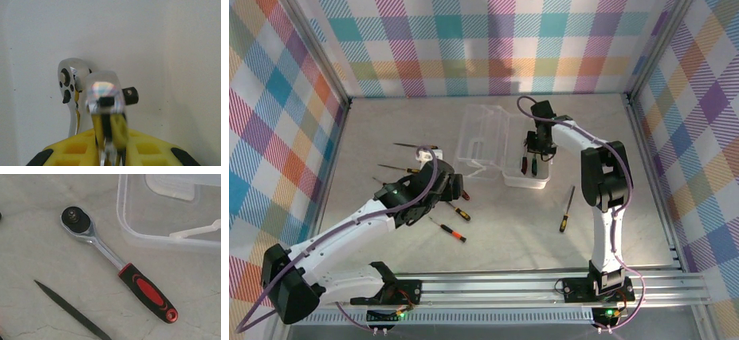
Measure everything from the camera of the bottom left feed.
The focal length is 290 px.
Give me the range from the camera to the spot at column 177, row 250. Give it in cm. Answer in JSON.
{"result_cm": 29.0}
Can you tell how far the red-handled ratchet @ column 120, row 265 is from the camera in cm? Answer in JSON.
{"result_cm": 27.7}
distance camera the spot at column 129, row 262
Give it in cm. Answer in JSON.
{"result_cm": 27.1}
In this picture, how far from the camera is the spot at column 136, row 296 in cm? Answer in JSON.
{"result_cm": 27.5}
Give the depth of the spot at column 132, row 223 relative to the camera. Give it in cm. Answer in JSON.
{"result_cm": 29.6}
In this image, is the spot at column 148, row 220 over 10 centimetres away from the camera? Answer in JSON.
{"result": true}
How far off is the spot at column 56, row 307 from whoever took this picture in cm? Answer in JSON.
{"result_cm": 26.8}
